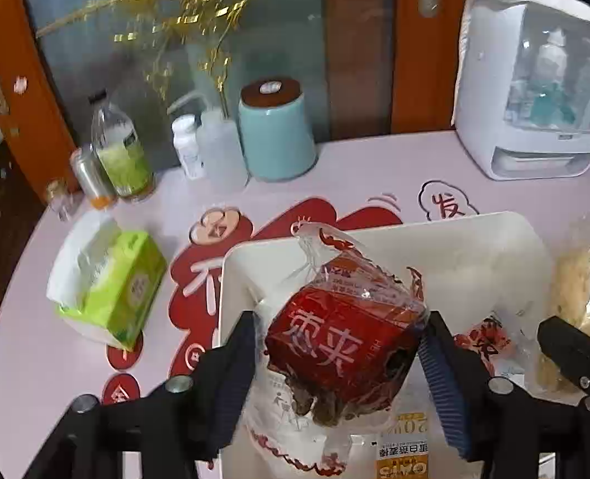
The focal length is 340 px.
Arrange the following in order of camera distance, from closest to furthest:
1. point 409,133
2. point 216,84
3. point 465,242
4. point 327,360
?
point 327,360 → point 465,242 → point 216,84 → point 409,133

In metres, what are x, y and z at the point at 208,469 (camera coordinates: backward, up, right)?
(-0.263, -0.216, -0.088)

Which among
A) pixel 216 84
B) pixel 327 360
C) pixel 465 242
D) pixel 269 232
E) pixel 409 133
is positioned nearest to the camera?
pixel 327 360

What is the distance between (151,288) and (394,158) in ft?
1.354

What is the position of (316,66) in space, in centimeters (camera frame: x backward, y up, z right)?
(-51.9, 29.0, 3.0)

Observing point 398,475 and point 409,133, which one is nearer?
point 398,475

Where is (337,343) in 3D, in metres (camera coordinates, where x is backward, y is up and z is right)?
(-0.094, -0.030, 0.012)

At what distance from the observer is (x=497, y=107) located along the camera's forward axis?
0.376m

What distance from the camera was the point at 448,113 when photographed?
564 millimetres

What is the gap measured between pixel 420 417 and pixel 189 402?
0.221 meters

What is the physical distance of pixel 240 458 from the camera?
0.225 m

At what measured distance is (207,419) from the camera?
2.72 inches

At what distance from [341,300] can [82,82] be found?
1.998 ft

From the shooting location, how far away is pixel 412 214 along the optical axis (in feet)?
1.451

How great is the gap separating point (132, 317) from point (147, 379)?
7.3cm

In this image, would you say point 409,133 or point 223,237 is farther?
point 409,133

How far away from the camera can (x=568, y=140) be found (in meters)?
0.375

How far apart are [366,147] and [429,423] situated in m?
0.448

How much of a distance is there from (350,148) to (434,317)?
495 millimetres

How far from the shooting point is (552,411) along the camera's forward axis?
58mm

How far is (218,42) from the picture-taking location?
1.510 feet

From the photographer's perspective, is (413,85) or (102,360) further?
(413,85)

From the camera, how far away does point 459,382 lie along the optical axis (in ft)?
0.240
